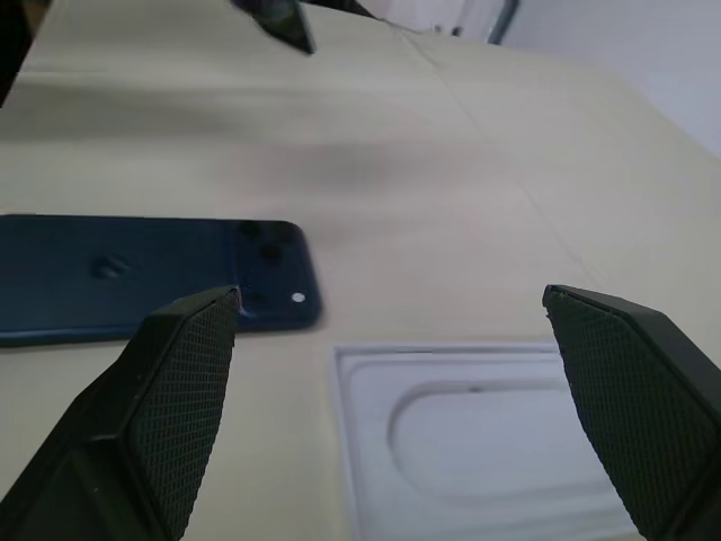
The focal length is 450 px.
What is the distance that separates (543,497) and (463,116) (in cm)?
35.2

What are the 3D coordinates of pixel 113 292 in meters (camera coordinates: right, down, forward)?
(-0.112, 0.011, 0.204)

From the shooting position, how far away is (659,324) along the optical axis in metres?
0.07

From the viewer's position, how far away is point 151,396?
61 millimetres

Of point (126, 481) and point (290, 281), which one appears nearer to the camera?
point (126, 481)

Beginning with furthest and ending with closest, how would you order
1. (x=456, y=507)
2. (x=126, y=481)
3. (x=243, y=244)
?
(x=243, y=244) → (x=456, y=507) → (x=126, y=481)

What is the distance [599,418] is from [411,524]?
0.11 metres

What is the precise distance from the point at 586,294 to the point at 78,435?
0.09 metres

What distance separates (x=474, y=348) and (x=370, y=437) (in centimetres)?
7.5

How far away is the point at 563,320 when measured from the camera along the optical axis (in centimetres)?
9.4

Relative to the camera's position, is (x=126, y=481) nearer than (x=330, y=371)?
Yes

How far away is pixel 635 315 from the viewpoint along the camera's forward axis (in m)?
0.07

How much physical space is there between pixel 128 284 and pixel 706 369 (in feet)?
0.70

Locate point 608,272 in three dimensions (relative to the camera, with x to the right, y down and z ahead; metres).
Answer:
(0.172, 0.002, 0.299)

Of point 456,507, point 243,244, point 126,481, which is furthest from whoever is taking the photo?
point 243,244

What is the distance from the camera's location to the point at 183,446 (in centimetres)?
6.9

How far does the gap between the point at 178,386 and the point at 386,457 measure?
0.429 ft

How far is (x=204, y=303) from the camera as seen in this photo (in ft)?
0.28

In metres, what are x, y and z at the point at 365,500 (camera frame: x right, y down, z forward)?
(0.004, 0.086, 0.164)

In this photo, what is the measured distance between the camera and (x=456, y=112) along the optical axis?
1.428 feet

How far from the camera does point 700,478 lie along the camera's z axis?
0.06m

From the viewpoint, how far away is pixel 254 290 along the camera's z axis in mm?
223

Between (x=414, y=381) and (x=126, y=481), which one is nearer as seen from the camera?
(x=126, y=481)
